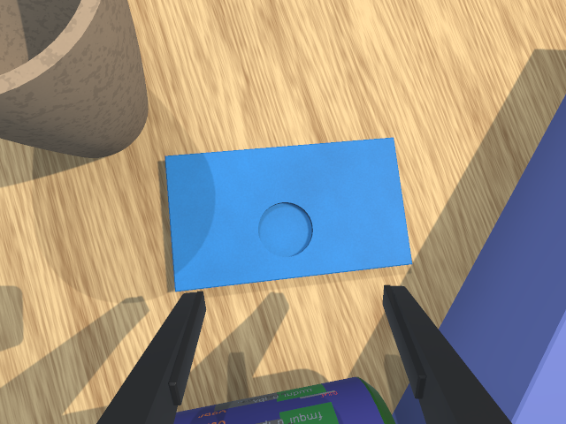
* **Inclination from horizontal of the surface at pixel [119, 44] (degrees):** 85
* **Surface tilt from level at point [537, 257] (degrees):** 90
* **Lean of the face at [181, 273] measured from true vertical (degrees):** 90
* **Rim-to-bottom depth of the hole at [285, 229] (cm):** 0.3
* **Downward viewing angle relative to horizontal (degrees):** 81
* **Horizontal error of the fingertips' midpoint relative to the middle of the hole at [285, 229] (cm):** 2.7
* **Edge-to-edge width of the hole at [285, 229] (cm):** 2.6
